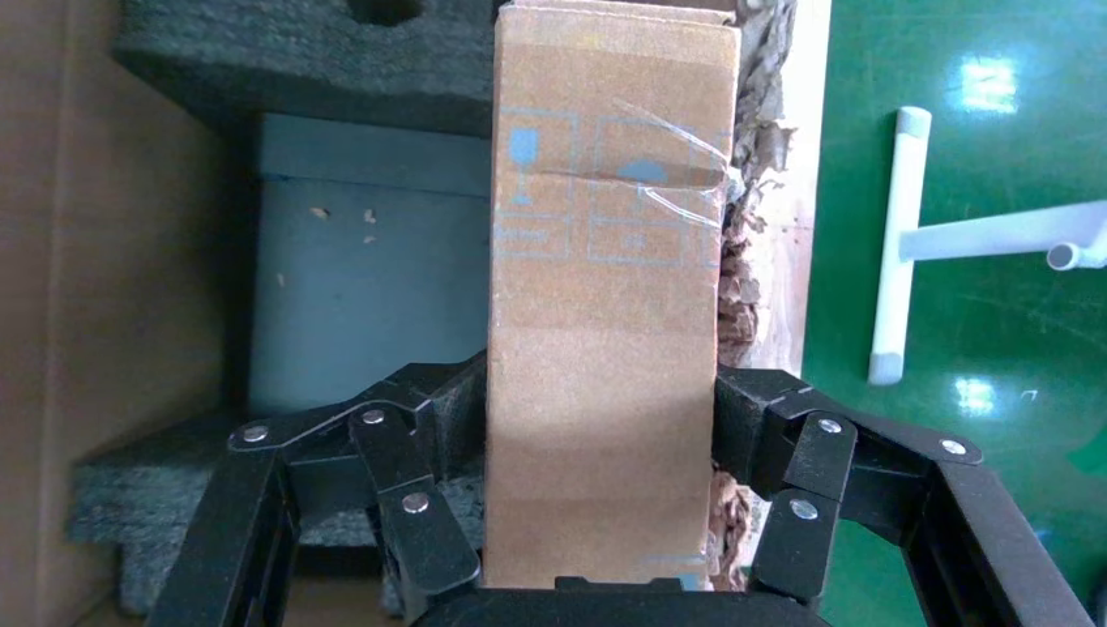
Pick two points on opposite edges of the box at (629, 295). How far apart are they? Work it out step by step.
Actual size ~ 5.0 cm
Opposite edges: (490, 292), (715, 298)
Size in pixels = sqrt((715 - 490)**2 + (298 - 292)**2) = 225 px
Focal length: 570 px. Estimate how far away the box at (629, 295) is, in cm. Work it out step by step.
Distance = focal length * actual size / size in pixels = 570 * 5.0 / 225 = 12.7 cm
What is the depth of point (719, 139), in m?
0.123
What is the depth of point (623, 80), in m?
0.120
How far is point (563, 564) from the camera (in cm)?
13.0
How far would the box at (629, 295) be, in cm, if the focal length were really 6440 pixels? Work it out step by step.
Distance = focal length * actual size / size in pixels = 6440 * 5.0 / 225 = 143.1 cm
